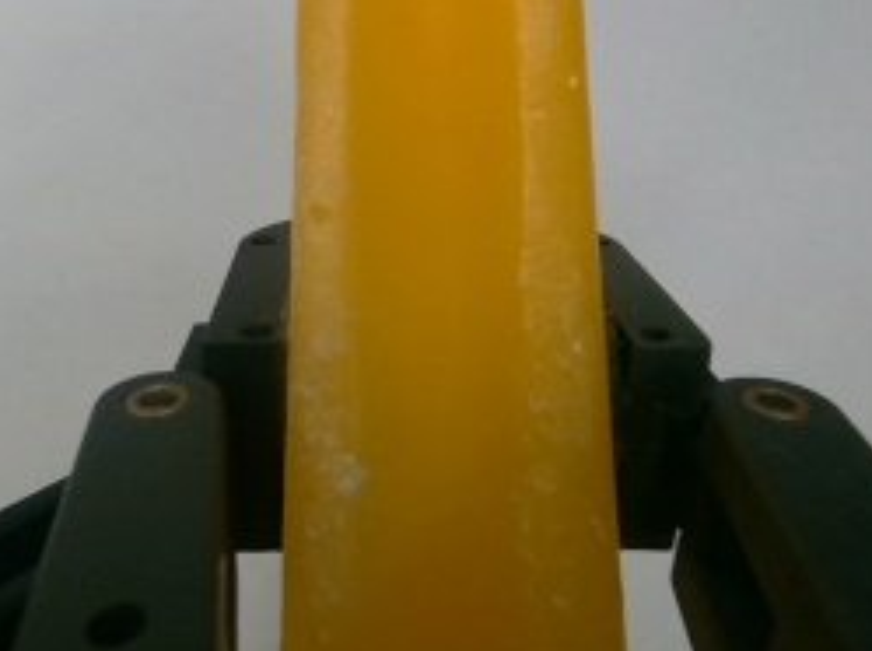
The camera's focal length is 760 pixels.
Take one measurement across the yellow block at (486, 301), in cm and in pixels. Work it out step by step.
Actual size ≈ 3.2 cm
Endpoints: (292, 301), (600, 301)
Size in pixels = 600 - 292 = 308 px
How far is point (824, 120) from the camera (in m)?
0.236
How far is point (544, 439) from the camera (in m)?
0.074
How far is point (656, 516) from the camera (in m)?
0.085
